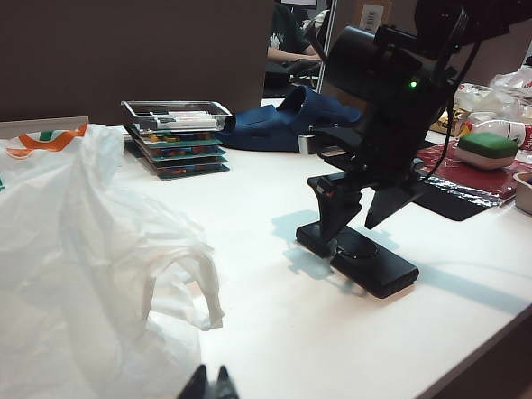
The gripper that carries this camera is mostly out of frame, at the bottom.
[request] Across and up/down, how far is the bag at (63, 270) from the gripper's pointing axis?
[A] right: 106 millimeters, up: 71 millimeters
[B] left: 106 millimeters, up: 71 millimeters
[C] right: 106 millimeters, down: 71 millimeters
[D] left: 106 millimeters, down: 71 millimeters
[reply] [D]
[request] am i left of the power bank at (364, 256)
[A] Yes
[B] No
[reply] [A]
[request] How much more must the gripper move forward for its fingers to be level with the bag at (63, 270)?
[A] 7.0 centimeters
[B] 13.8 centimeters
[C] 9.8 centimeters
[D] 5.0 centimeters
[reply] [B]
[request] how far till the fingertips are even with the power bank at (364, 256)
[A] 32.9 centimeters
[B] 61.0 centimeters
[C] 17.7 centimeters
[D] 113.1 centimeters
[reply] [A]
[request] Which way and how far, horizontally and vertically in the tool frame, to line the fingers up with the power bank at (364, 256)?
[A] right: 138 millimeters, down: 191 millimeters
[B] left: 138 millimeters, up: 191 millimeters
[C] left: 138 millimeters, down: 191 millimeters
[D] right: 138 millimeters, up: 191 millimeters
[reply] [A]
